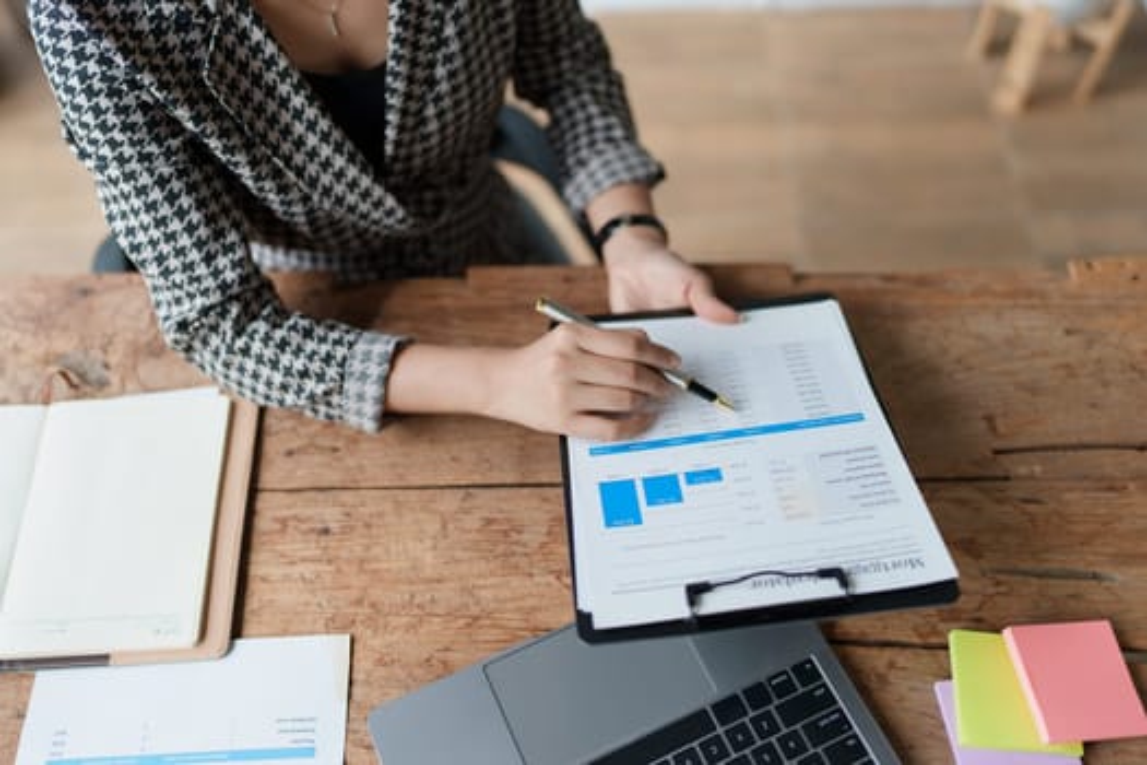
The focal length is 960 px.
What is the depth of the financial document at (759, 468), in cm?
78.5
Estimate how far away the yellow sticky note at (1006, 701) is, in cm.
75.6
